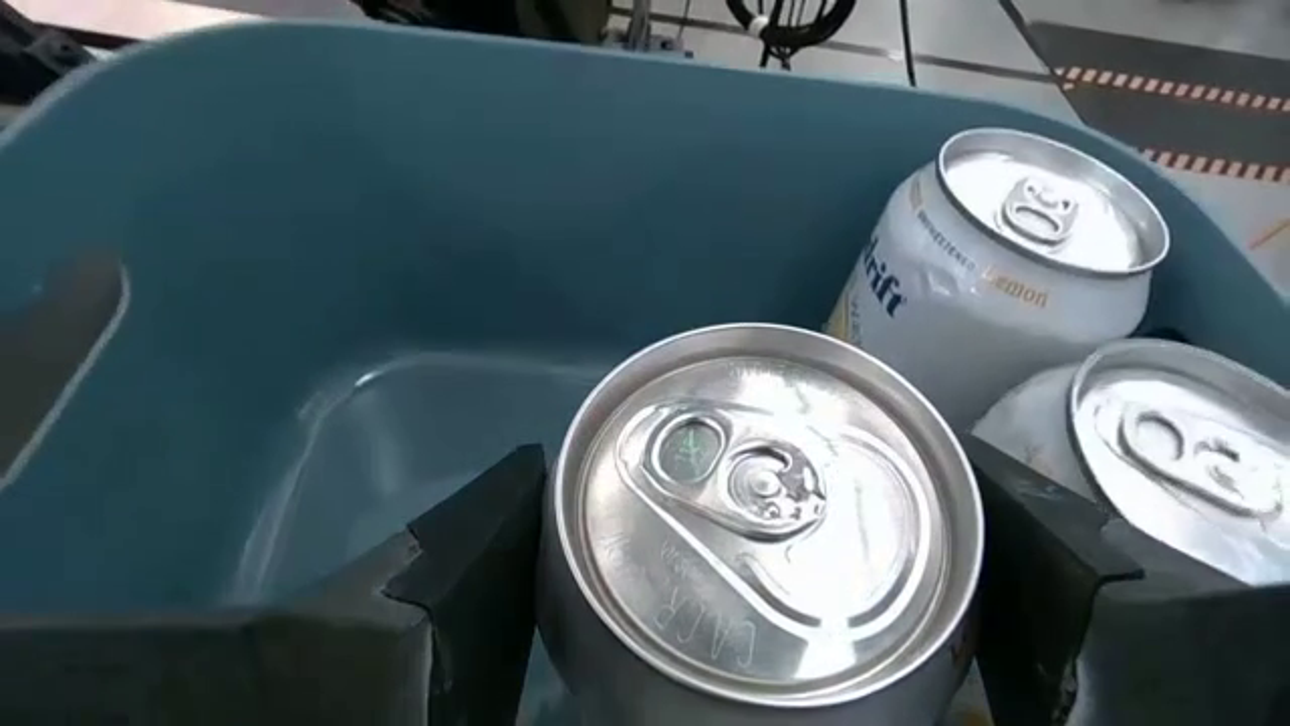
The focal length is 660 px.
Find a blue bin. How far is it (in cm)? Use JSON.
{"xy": [418, 214], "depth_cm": 21.1}
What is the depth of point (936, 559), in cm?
8.2
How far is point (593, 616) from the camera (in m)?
0.078
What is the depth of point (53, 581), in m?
0.135
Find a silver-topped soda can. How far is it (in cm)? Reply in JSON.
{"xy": [762, 543], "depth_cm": 8.3}
